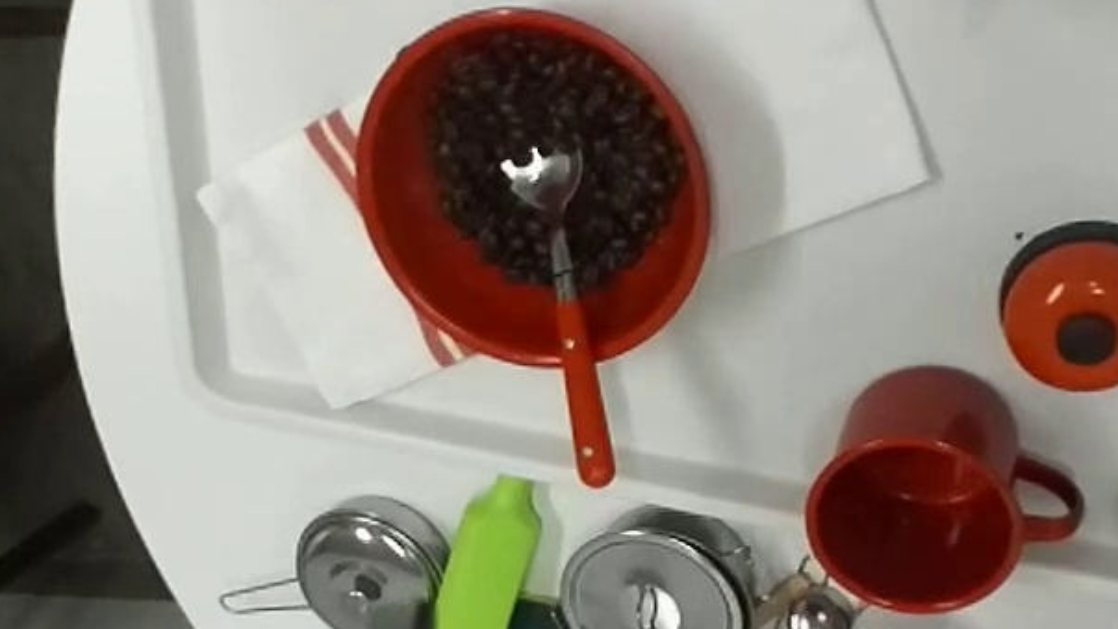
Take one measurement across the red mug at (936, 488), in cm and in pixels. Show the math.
Physical span: about 10.4 cm
Edge pixels: (831, 576), (1015, 423)
Span in pixels = sqrt((1015 - 831)^2 + (576 - 423)^2) = 239 px
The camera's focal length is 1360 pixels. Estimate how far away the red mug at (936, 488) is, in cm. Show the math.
Distance = focal length * physical span / span in pixels = 1360 * 10.4 / 239 = 59.2 cm
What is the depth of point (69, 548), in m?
2.141
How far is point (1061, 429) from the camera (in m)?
0.623
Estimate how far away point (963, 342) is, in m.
0.616
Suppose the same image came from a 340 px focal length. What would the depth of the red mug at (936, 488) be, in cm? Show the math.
Distance = focal length * physical span / span in pixels = 340 * 10.4 / 239 = 14.8 cm
